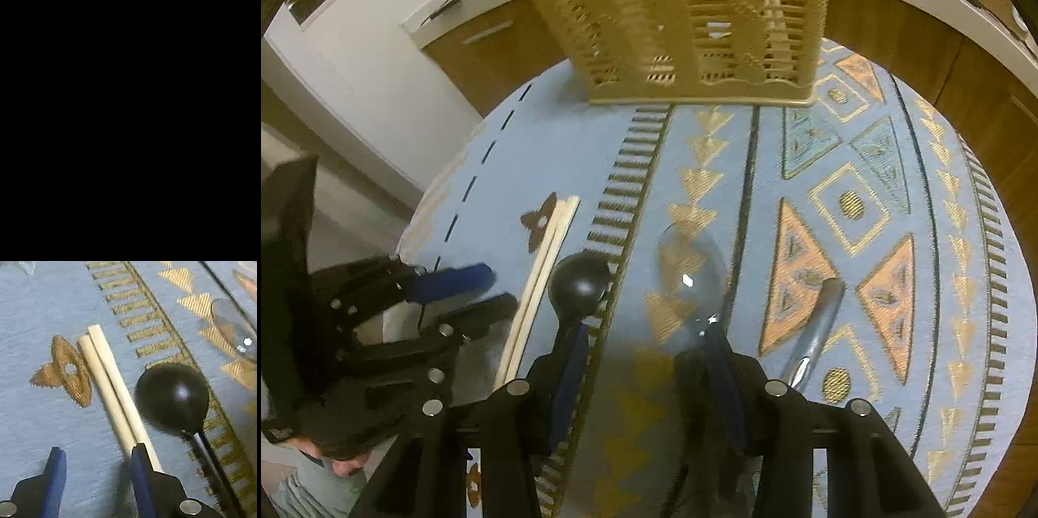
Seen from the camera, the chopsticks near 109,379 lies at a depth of 152 mm.
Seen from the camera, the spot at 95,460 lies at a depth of 136 mm.
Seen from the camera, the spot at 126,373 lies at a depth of 157 mm.
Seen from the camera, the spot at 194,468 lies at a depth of 142 mm.
